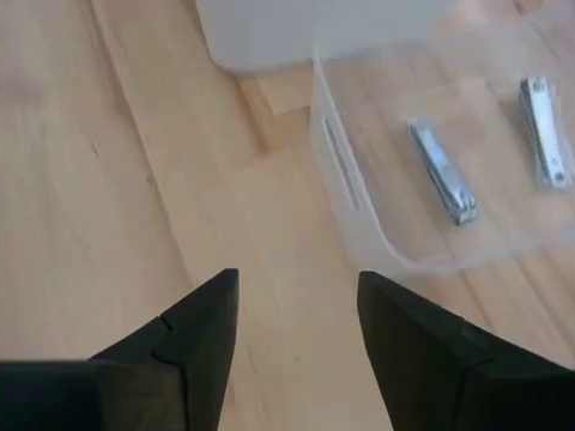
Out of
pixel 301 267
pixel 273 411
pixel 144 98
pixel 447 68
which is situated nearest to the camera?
pixel 273 411

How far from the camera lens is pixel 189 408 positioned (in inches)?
2.49

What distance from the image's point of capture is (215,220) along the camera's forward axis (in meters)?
0.252

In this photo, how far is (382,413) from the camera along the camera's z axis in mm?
225

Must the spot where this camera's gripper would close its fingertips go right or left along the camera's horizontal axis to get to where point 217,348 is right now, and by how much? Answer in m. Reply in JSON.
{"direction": "left", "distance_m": 0.020}

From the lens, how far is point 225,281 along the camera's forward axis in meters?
0.095

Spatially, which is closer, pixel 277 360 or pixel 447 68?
pixel 277 360

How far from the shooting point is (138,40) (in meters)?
0.289

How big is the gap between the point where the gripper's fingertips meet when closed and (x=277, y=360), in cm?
13.8

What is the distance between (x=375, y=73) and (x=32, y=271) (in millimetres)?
272

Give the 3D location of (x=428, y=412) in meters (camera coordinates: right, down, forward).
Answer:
(0.025, 0.035, 0.071)

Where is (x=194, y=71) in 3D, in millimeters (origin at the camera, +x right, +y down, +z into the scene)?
(-69, -106, 285)

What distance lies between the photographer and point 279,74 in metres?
0.289

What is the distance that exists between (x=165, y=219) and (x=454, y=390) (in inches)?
8.51

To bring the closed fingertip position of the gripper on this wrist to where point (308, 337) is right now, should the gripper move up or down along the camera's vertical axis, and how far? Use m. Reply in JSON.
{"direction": "down", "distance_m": 0.054}

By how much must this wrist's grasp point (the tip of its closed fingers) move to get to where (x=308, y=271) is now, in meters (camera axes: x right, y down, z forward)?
(0.007, 0.016, 0.137)

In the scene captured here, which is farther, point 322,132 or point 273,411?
point 322,132

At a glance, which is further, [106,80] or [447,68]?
[447,68]

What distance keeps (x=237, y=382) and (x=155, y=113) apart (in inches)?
7.38

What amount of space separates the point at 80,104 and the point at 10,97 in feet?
0.167

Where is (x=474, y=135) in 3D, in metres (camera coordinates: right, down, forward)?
(0.134, -0.057, 0.286)

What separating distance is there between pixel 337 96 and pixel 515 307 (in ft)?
0.604

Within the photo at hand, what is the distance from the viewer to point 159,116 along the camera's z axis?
27.1cm

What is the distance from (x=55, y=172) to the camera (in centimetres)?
25.3

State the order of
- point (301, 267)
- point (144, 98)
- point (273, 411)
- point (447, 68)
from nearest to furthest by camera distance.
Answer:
point (273, 411)
point (301, 267)
point (144, 98)
point (447, 68)

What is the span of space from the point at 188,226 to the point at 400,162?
15.1 centimetres

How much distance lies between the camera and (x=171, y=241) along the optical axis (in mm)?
246
